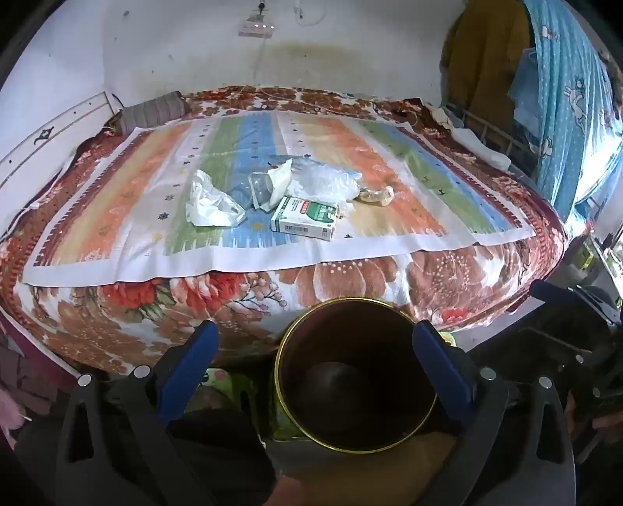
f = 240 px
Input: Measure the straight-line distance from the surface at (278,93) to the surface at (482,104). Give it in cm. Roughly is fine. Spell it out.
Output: One hundred fourteen centimetres
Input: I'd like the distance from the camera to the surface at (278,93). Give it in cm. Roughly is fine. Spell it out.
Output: One hundred five centimetres
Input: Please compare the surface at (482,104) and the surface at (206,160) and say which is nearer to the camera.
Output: The surface at (206,160)
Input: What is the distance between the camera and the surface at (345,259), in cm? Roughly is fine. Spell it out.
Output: Thirty-seven centimetres
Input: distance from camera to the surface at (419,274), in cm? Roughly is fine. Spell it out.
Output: Forty centimetres
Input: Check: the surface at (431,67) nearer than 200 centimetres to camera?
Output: Yes
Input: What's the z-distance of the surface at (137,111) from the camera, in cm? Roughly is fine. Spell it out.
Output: Seventy-eight centimetres
